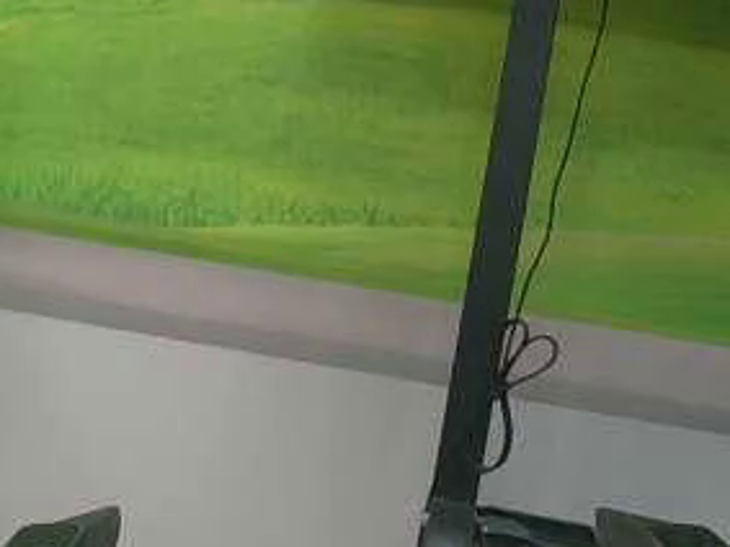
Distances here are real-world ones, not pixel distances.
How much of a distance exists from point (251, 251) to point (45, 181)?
23.5 cm

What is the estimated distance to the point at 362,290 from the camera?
103.7 centimetres

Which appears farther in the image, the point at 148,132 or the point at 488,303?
the point at 148,132

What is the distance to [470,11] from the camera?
1071 mm

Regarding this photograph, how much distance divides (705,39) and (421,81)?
11.54 inches

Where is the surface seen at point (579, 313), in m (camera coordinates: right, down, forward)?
(0.213, 0.041, 1.029)

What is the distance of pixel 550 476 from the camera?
1009mm

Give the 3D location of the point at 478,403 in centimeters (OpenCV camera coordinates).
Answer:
(9.8, 11.5, 89.1)

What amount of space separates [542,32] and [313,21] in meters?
0.263

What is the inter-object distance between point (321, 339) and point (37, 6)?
477 millimetres

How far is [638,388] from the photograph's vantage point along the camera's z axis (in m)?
1.018

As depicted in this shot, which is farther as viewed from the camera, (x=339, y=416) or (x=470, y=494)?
(x=339, y=416)

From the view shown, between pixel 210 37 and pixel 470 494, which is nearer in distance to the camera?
pixel 470 494

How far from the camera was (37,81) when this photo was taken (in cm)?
107.3

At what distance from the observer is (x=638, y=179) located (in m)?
1.044

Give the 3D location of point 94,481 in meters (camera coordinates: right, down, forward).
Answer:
(-0.279, 0.214, 1.020)

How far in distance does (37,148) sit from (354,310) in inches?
15.00

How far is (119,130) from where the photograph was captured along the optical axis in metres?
1.065

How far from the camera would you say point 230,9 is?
1.078 metres

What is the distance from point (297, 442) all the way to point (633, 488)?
0.335 meters

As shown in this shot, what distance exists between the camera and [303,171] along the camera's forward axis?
41.48 inches
